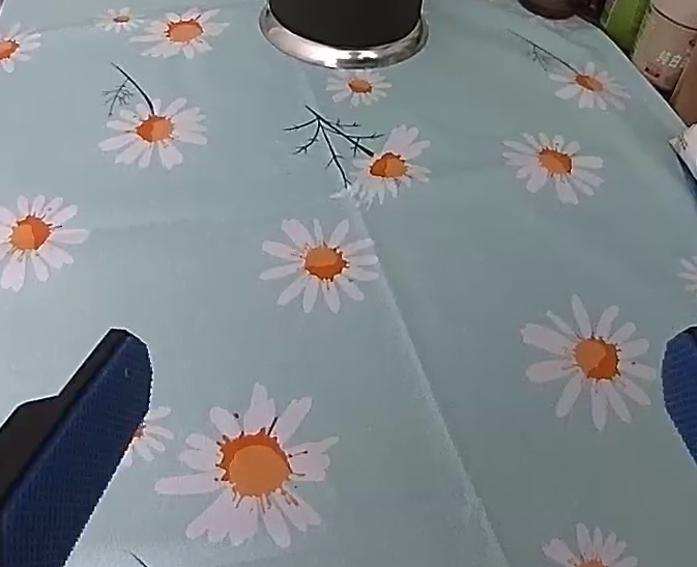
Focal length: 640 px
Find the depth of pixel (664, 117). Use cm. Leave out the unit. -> 39.4
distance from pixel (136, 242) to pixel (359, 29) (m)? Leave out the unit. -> 0.204
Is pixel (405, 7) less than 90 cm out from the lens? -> yep
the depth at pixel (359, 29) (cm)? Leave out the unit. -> 39.1
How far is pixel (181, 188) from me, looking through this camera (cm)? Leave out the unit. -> 32.4
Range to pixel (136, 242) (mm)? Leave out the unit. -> 299
